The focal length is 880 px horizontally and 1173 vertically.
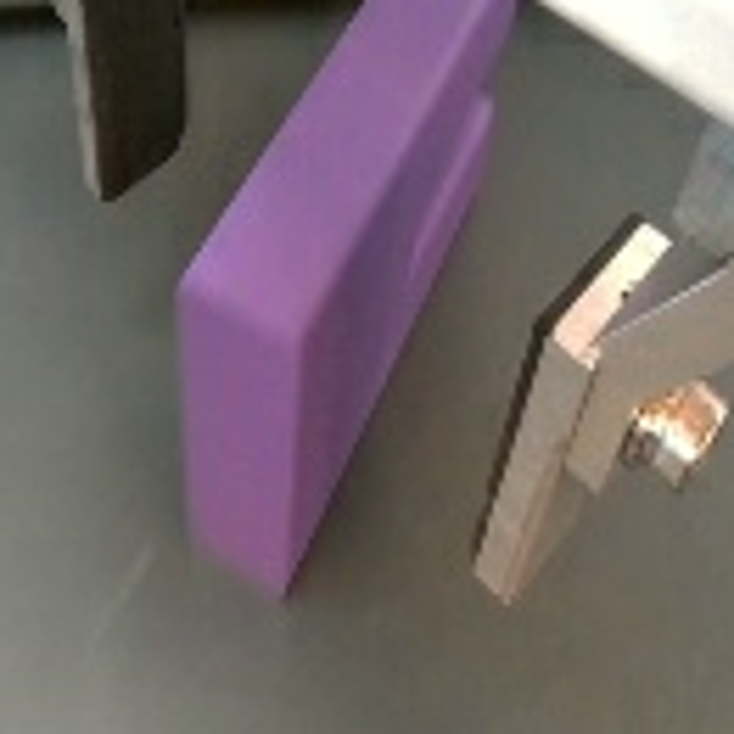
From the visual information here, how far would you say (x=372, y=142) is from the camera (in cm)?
14.4

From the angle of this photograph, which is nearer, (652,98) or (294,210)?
(294,210)

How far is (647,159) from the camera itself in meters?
0.237

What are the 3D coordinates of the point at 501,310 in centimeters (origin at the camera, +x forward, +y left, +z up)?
(20.4, -2.9, 0.9)

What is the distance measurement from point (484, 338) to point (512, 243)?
0.082 feet

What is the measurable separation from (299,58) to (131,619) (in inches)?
5.28

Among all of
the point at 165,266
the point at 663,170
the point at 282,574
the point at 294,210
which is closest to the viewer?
the point at 294,210

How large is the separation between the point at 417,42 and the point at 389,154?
0.078 ft

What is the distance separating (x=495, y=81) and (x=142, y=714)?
0.161 metres

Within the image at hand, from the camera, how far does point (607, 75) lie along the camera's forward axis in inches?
9.99

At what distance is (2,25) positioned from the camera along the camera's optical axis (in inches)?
9.41

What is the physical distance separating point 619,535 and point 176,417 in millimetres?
89

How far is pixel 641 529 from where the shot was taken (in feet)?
0.583

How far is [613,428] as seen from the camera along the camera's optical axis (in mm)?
112

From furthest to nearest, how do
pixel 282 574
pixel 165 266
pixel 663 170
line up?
1. pixel 663 170
2. pixel 165 266
3. pixel 282 574

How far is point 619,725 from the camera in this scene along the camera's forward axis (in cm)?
15.5

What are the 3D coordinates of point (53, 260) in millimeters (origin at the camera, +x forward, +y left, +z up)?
(196, 72, 18)

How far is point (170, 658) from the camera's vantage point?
150 millimetres

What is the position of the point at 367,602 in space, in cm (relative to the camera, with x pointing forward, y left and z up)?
(16.1, 0.0, -3.3)

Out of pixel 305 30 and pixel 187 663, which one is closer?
pixel 187 663

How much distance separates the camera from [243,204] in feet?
0.437

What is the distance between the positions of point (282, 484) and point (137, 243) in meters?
0.082

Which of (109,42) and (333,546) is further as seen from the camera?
(333,546)
